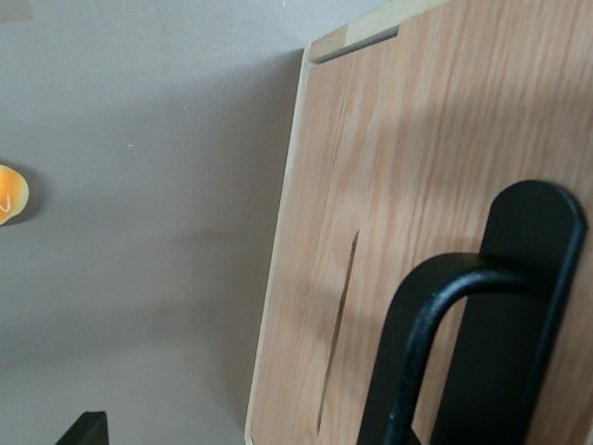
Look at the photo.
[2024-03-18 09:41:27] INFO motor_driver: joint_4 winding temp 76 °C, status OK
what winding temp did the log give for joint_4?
76 °C
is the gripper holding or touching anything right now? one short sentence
It doesn't look like the gripper is holding or touching anything.
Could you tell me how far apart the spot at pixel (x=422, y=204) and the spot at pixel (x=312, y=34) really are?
22.2cm
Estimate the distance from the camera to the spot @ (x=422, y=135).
18.6cm
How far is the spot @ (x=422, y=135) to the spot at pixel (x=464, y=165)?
3.1cm
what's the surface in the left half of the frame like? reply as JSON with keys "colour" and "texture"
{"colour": "grey", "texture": "smooth and plain"}
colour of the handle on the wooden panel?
black
